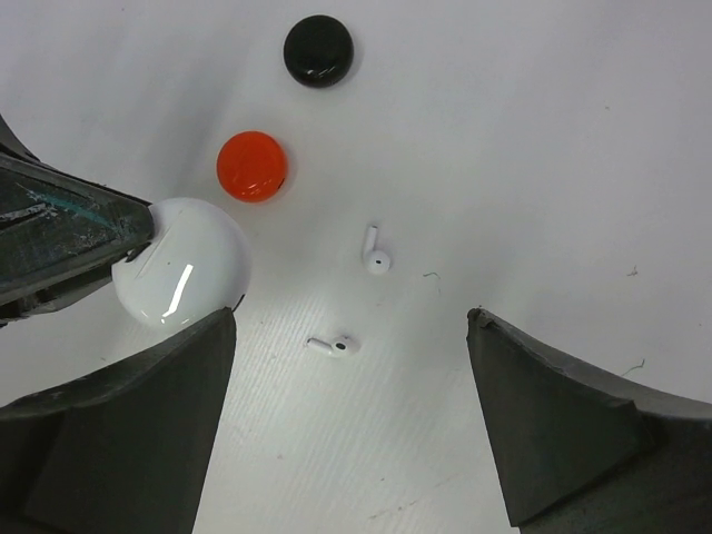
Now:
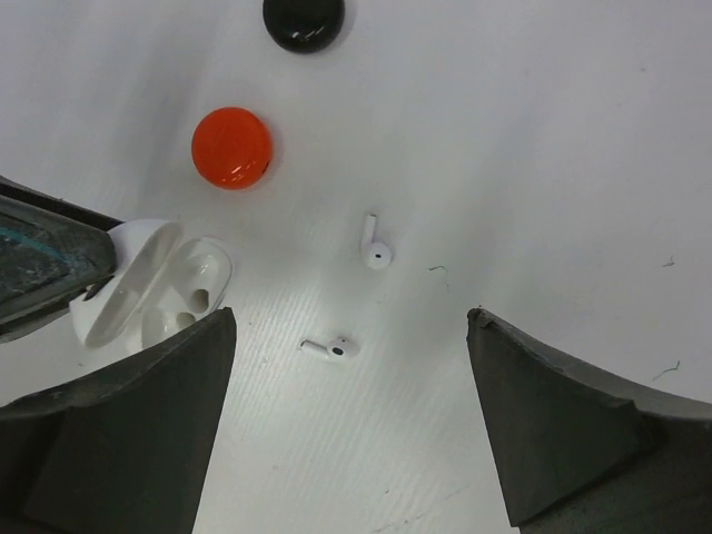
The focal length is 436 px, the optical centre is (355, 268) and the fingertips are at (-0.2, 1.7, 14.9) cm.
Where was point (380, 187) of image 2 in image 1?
[382, 202]
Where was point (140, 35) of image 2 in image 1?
[175, 69]
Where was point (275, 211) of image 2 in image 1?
[287, 222]
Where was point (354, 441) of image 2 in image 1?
[353, 431]
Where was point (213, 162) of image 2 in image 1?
[234, 178]
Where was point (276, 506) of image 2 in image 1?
[279, 494]
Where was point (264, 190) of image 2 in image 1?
[278, 204]
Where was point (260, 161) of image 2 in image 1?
[276, 179]
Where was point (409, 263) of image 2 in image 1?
[406, 269]
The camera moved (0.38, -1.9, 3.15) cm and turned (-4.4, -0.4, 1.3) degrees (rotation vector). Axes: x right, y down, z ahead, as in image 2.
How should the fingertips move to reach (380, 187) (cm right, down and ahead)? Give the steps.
Same point in image 1: (382, 202)
Lens distortion: small
With the camera's turn undone = (382, 202) rotated by (4.4, 0.4, -1.3) degrees = (384, 167)
Shift in y = 167 - 187 = -20 px
Pixels from centre = 167 - 268 = -101 px
Depth = (focal length × move down - pixels from centre × move ahead) / shift = (436 × (-1.9) - (-101) × 3.15) / (-20) = (-828.4 - (-318.15)) / (-20) = -510.25 / (-20) = 25.5 cm
Right of the camera = (x - centre x) × depth / focal length = (380 - 355) × 25.5 / 436 = 1.5 cm
Down from the camera = (y - centre y) × depth / focal length = (187 - 268) × 25.5 / 436 = -4.7 cm
From the fingertips = (right, down, depth) - fingertips = (1.5, -4.7, 25.5) - (-0.2, 1.7, 14.9) = (1.7, -6.4, 10.6) cm
Between the fingers? no
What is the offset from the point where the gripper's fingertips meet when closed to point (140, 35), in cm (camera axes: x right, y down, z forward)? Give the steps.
Same point in image 1: (175, 69)
Lens distortion: small
With the camera's turn undone = (175, 69) rotated by (4.4, 0.4, -1.3) degrees = (167, 32)
Shift in x = 167 - 140 = 27 px
Pixels from centre = 167 - 355 = -188 px
Depth = (focal length × move right - pixels from centre × move ahead) / shift = (436 × 0.38 - (-188) × 3.15) / 27 = (165.68 - (-592.2)) / 27 = 757.88 / 27 = 28.1 cm
Right of the camera ≈ -14.1 cm
Down from the camera ≈ -15.3 cm
From the fingertips = (right, down, depth) - fingertips = (-14.1, -15.3, 28.1) - (-0.2, 1.7, 14.9) = (-13.9, -17.0, 13.2) cm
Between the fingers? no
